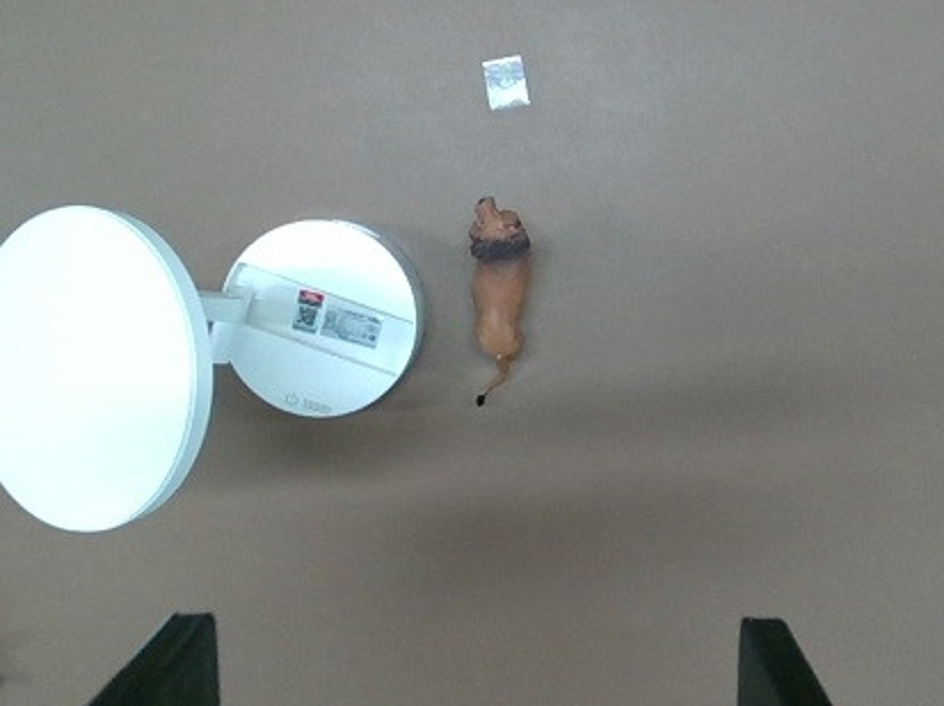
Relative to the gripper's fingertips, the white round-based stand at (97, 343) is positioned 144 mm to the left, 35 mm up and 148 mm forward.
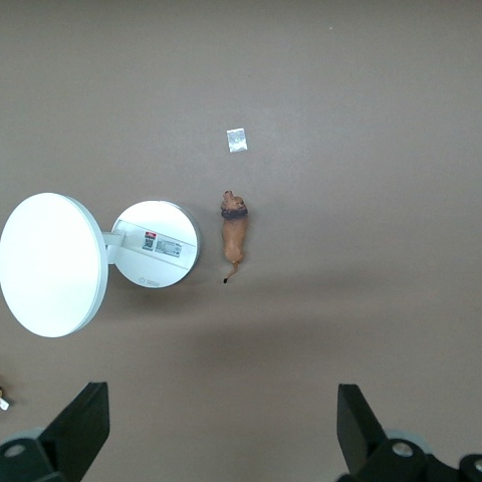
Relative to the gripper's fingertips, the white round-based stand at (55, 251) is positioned 143 mm to the left, 45 mm up and 146 mm forward.
